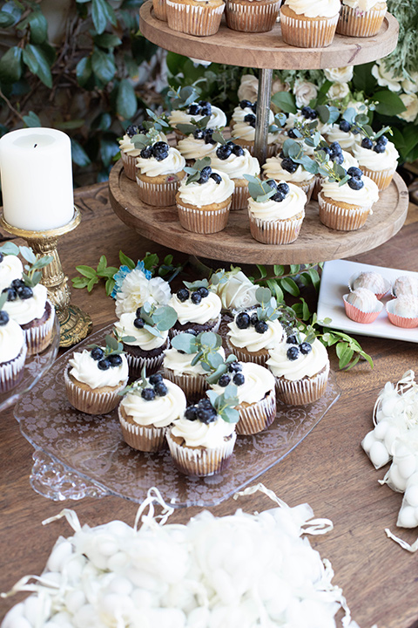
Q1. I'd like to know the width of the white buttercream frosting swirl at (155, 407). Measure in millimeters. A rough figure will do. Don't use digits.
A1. Sixty-one millimetres

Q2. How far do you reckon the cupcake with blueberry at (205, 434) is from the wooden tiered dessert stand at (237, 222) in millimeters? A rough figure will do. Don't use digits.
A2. Three hundred fifty-two millimetres

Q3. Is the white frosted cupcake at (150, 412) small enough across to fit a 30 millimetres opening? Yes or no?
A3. No

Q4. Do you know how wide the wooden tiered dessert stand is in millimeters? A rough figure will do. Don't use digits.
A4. Three hundred twenty-two millimetres

